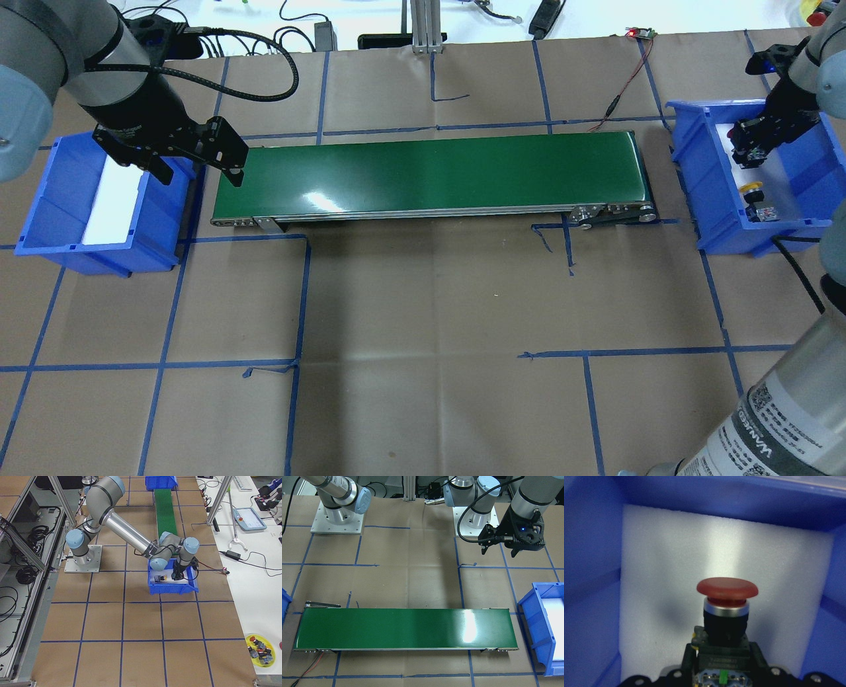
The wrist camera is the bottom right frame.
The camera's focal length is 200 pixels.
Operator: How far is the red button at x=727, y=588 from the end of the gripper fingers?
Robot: 0.061 m
